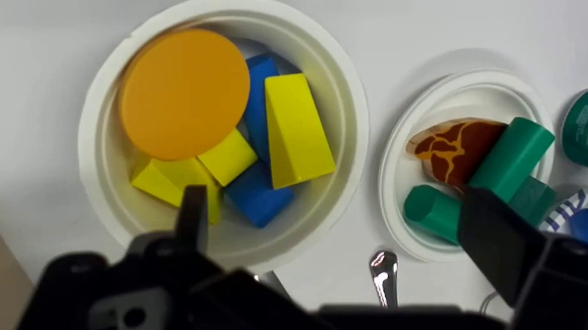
Operator: open gripper how much for the orange round block at (185, 82)? Reply in plain English.
Robot: Something like 2.7 inches.
Operator: Looking at this photo, what's the depth of the orange round block at (185, 82)? Reply in plain English.
Robot: It's roughly 9.2 inches from the lens.
Operator: distance from camera to the white bowl at (244, 16)? Reply in plain English.
Robot: Close to 9.4 inches.
Operator: What is the Euclidean distance between the white bowl at (244, 16) and the white plate at (485, 93)? Reply in plain English.
Robot: Roughly 8.2 inches.
